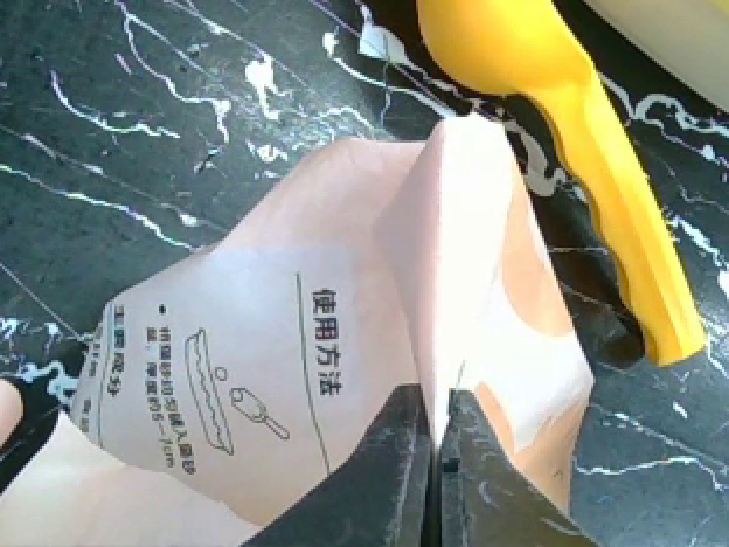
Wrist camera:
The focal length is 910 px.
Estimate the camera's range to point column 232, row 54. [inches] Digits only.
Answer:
12.0
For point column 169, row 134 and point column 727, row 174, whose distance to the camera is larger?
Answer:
point column 727, row 174
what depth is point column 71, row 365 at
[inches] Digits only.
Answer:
10.4
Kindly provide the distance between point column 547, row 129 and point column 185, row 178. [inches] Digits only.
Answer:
5.6
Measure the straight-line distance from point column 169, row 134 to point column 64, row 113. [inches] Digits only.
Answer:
1.2
